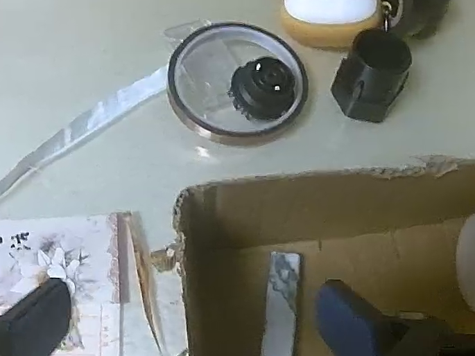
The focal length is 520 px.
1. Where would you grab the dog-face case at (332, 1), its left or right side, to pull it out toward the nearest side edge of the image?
right
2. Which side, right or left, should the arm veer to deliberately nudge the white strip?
left
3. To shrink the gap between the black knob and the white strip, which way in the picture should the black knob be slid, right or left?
left
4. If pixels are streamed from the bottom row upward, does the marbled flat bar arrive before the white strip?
yes
